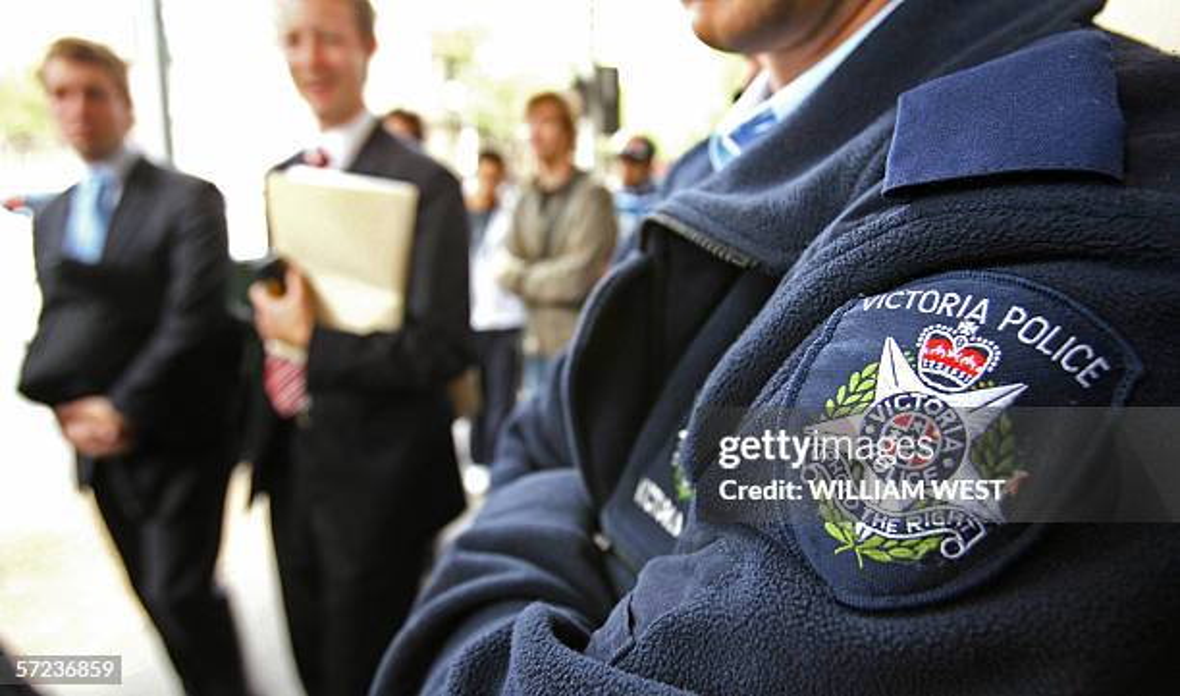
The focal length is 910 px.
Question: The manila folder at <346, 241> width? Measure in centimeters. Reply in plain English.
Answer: Measured across, the manila folder at <346, 241> comes to 24.2 centimeters.

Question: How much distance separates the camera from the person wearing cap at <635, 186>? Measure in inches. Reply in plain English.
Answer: The distance between the lens and the person wearing cap at <635, 186> is 160.9 inches.

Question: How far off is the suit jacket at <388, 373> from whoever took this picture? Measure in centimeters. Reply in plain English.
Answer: In camera coordinates, the suit jacket at <388, 373> has a depth of 167.8 centimeters.

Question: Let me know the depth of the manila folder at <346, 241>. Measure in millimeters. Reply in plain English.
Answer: From where the picture was taken, the manila folder at <346, 241> is about 1608 millimeters away.

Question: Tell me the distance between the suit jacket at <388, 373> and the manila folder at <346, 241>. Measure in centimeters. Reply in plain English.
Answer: Straight-line distance, the suit jacket at <388, 373> to the manila folder at <346, 241>: 25.0 centimeters.

